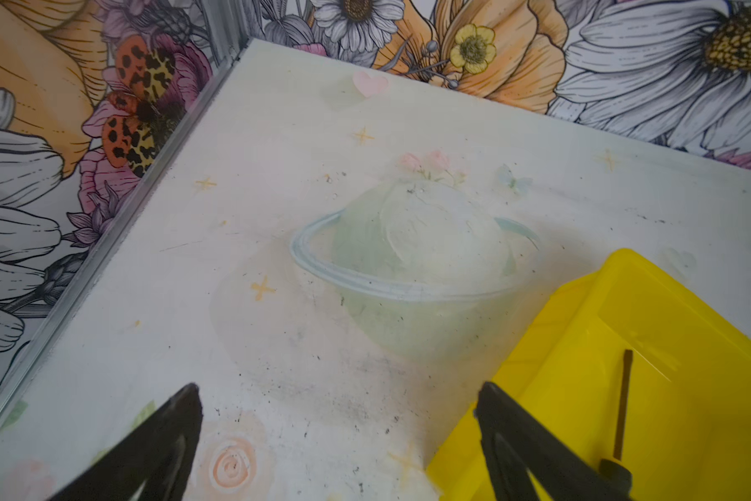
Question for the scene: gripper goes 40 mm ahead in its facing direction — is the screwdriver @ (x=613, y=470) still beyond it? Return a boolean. true
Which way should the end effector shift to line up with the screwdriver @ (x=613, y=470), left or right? right
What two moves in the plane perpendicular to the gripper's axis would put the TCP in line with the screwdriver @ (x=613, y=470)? 210 mm right; 157 mm down
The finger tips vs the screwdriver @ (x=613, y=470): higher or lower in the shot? higher
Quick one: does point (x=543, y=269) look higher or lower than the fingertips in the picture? higher
